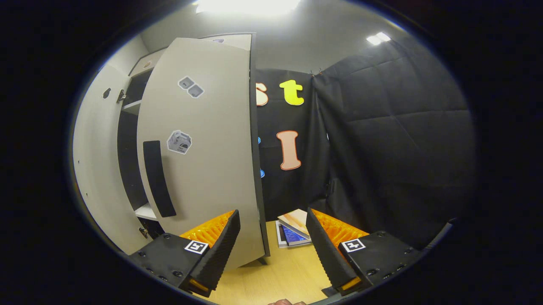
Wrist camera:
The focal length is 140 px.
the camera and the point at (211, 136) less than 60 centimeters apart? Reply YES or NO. YES.
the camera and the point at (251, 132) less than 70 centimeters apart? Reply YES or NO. YES.
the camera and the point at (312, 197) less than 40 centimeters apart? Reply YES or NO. NO.
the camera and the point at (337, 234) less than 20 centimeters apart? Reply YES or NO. YES.
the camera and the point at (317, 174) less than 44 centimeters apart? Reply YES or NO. NO.
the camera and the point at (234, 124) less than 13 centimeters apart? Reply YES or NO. NO.
